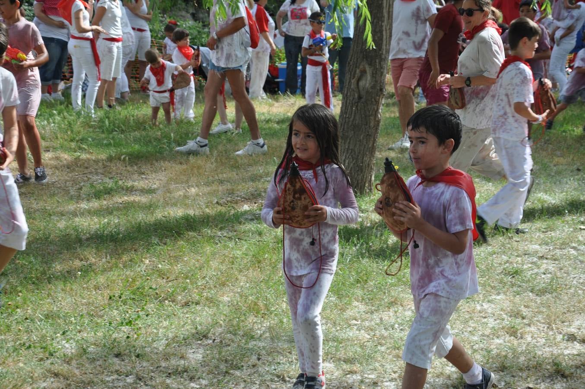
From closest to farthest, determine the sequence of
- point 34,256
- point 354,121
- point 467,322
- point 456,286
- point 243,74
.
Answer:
1. point 456,286
2. point 467,322
3. point 34,256
4. point 354,121
5. point 243,74

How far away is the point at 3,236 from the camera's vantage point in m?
7.87

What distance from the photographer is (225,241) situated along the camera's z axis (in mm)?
10602

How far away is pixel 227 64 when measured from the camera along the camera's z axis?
51.1 feet

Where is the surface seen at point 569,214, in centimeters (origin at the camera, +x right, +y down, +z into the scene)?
(262, 19, 1204)

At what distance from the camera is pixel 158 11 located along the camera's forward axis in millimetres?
9375

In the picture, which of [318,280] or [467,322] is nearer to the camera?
[318,280]

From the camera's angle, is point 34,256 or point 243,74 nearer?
point 34,256

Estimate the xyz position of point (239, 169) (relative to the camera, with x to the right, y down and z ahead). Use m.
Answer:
(-0.63, -0.30, 15.17)

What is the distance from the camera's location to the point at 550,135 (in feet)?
62.4

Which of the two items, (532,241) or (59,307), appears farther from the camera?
(532,241)

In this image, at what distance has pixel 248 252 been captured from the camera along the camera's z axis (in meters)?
10.0

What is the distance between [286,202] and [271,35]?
76.7 feet

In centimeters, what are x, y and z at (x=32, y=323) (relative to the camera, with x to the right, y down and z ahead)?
(-159, 79, 776)

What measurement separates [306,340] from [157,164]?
10024mm

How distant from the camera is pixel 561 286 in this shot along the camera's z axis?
9023 millimetres

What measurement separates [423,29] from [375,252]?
6149 mm

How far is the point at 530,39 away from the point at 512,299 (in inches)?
95.4

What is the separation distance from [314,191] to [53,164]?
32.9 ft

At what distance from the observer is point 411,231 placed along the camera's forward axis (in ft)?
18.8

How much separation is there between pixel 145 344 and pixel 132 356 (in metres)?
0.24

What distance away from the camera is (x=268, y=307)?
27.3 ft

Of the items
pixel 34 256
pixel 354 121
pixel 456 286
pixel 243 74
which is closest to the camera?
pixel 456 286
